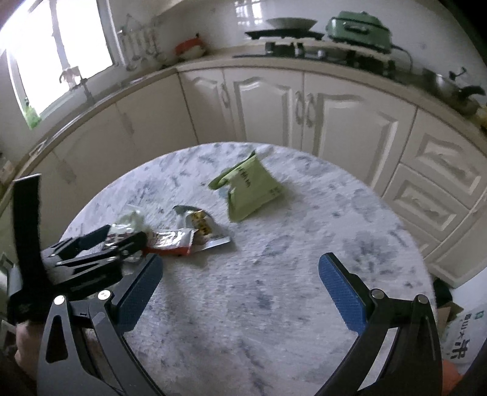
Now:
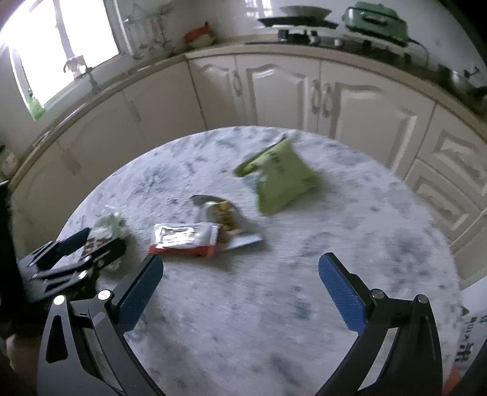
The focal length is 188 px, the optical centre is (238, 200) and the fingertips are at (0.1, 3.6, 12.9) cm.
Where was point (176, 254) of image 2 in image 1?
[161, 255]
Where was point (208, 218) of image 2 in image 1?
[188, 225]
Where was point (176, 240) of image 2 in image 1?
[162, 242]
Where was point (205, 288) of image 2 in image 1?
[183, 281]
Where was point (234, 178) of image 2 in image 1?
[211, 190]
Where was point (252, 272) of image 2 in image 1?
[221, 269]
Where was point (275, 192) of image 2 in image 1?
[243, 202]
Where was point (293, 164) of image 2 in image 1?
[260, 177]
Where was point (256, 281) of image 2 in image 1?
[224, 276]
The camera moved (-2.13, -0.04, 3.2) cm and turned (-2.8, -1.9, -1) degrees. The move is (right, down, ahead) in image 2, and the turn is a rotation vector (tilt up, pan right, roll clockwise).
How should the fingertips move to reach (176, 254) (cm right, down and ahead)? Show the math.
Same point in image 1: (161, 255)
Lens distortion: too large to triangulate
Estimated depth ≈ 15.6 cm
Right of the camera ≈ -5.6 cm
Down from the camera ≈ 4.9 cm
From the fingertips = (right, down, depth) − fingertips = (-5.6, 4.9, 15.6) − (0.1, 3.6, 12.9) = (-5.7, 1.3, 2.7) cm
If I closed now, would that point be between the fingertips? no
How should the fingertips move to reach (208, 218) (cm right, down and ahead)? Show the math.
Same point in image 1: (188, 225)
Lens distortion: too large to triangulate
Estimated depth ≈ 16.6 cm
Right of the camera = (x − centre x) × depth ÷ focal length = (208 − 238) × 16.6 ÷ 188 = -2.6 cm
Down from the camera = (y − centre y) × depth ÷ focal length = (218 − 200) × 16.6 ÷ 188 = 1.6 cm
From the fingertips = (right, down, depth) − fingertips = (-2.6, 1.6, 16.6) − (0.1, 3.6, 12.9) = (-2.7, -2.0, 3.7) cm
If I closed now, would that point be between the fingertips? no
